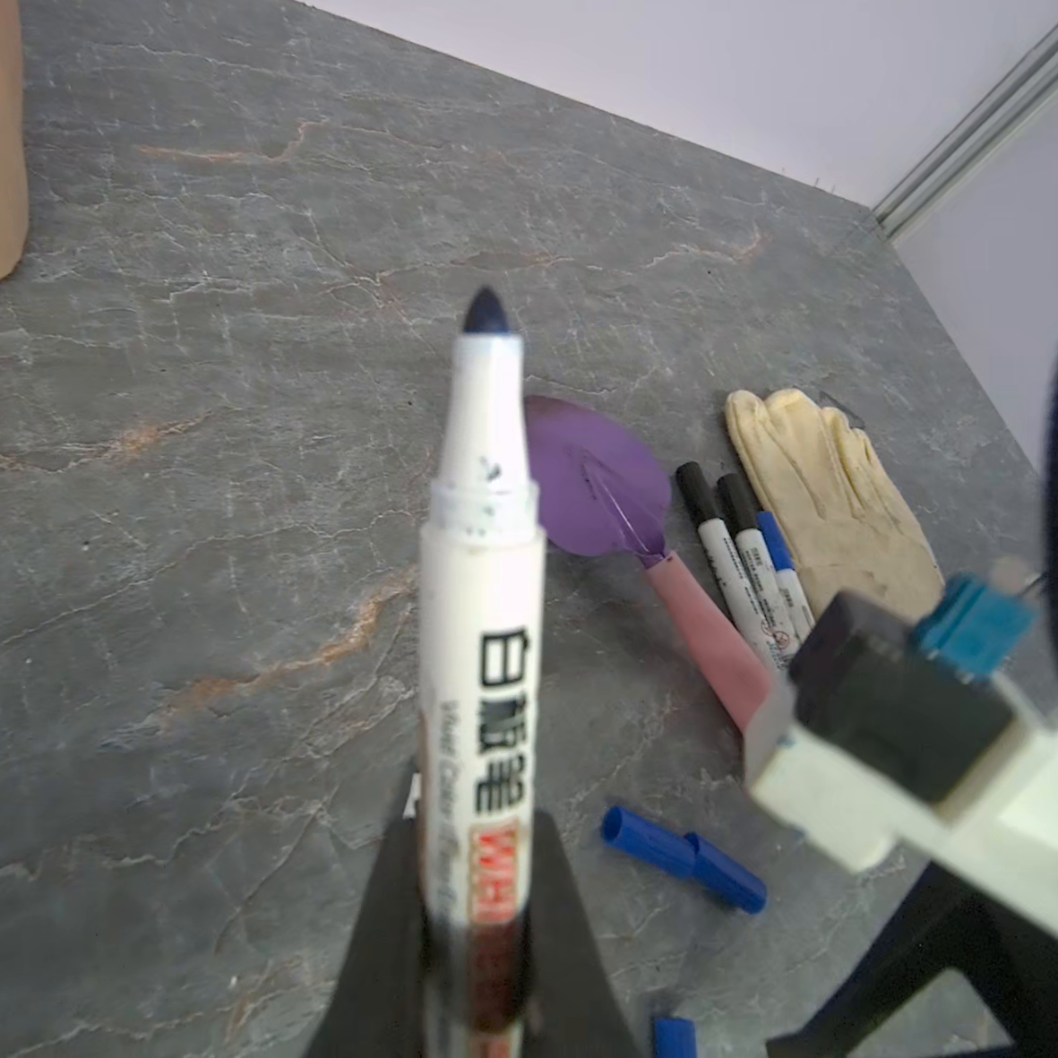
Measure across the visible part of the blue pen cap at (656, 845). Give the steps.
Real span ≈ 3.8 cm
Opposite edges: (602, 820), (695, 864)
Apparent span = √((695 − 602)² + (864 − 820)²) = 103 px
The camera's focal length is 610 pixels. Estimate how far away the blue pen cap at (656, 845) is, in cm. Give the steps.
Depth = focal length × real span / apparent span = 610 × 3.8 / 103 = 22.5 cm
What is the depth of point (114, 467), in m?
0.233
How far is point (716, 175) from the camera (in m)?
0.553
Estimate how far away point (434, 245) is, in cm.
36.2
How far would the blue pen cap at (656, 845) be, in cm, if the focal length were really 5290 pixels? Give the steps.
Depth = focal length × real span / apparent span = 5290 × 3.8 / 103 = 195.2 cm
